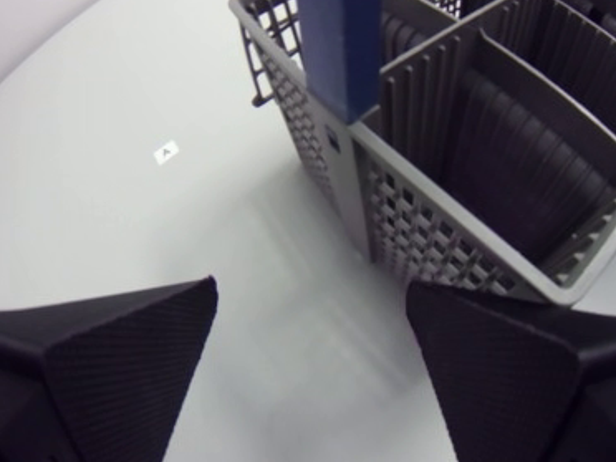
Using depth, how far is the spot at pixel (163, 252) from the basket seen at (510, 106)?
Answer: Approx. 205 mm
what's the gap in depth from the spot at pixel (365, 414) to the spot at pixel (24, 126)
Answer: Approx. 153 mm
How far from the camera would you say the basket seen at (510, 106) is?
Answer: Approx. 125 mm
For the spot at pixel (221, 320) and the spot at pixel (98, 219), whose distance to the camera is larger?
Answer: The spot at pixel (98, 219)
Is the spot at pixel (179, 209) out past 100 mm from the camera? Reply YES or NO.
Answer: YES
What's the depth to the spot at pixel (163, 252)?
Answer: Approx. 223 mm
